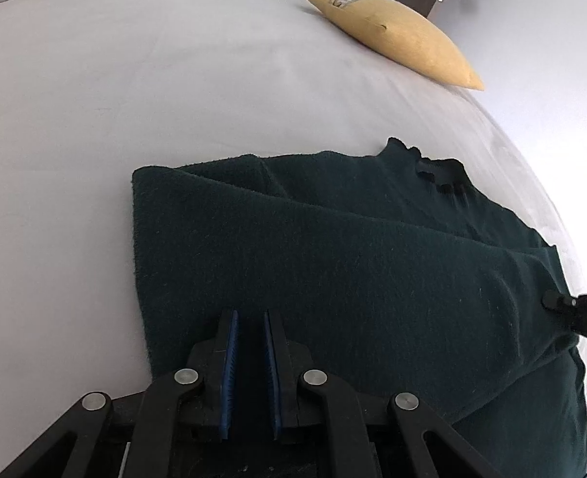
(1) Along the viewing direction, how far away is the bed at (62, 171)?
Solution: Somewhere near 5.1 inches.
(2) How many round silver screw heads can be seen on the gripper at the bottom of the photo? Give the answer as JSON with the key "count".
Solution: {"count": 4}
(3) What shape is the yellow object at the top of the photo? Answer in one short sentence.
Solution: It is long and tapers to a point at its right end.
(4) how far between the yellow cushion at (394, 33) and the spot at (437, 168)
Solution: They're about 17.3 inches apart.
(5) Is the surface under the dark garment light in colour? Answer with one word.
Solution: Yes
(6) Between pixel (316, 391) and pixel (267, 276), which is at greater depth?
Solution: That's pixel (267, 276).
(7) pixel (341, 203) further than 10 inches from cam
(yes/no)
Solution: no
